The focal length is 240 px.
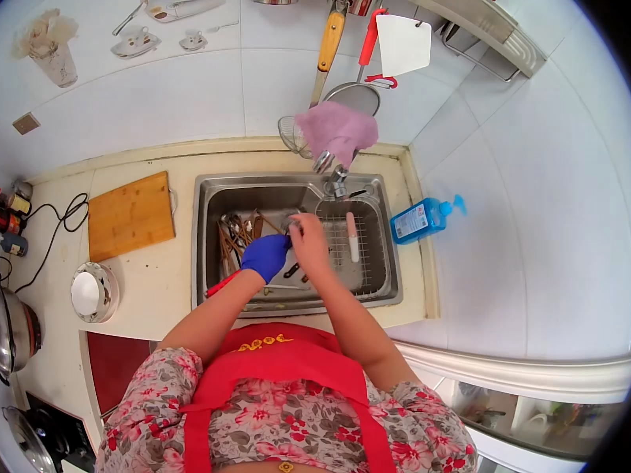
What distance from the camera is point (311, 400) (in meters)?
0.223

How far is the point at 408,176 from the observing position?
0.813m

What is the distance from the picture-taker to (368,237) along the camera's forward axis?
823 mm

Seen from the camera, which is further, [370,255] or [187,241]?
[370,255]

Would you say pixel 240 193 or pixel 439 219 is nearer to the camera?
pixel 439 219

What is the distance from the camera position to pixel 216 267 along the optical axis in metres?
0.749

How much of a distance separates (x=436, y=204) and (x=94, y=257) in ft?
3.356

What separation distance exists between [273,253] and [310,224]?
0.307 feet

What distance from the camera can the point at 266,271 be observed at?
434 millimetres

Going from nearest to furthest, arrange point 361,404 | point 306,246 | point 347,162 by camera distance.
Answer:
1. point 361,404
2. point 347,162
3. point 306,246

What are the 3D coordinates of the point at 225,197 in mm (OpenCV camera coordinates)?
(-326, -144, 842)

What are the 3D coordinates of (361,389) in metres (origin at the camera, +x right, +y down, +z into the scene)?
(0.058, 0.177, 0.240)

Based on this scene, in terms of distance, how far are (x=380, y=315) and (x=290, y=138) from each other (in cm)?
56.4

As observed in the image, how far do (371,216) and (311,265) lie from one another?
43.0cm

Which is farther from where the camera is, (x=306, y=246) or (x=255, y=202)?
(x=255, y=202)

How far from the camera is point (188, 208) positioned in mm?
641

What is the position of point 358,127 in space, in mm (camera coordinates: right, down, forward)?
(78, -185, 384)

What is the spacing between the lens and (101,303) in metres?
0.480

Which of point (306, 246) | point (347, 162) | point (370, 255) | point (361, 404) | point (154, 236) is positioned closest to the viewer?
point (361, 404)

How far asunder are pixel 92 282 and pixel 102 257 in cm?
11.6

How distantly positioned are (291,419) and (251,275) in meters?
0.264

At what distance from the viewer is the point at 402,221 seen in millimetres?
700

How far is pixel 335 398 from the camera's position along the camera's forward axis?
22.6cm
